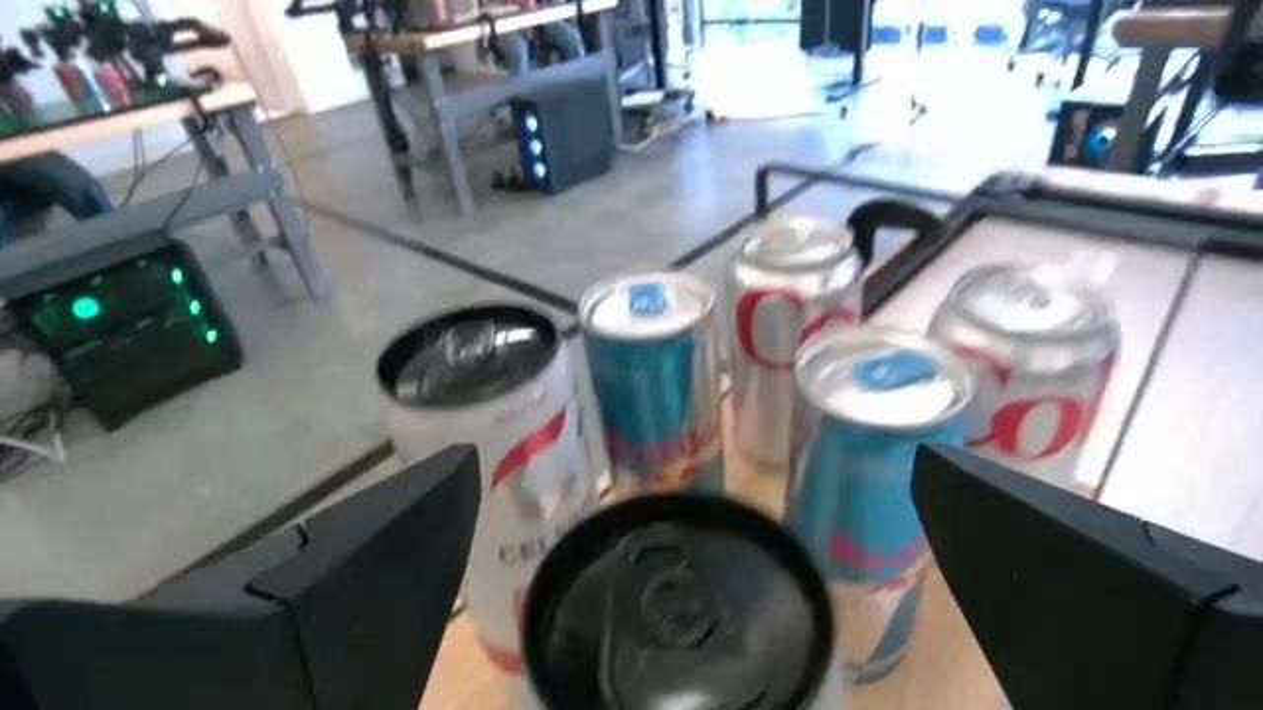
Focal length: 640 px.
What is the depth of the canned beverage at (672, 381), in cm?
24.8
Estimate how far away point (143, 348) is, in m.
2.229
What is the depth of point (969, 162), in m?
2.881
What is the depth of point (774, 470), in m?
0.343
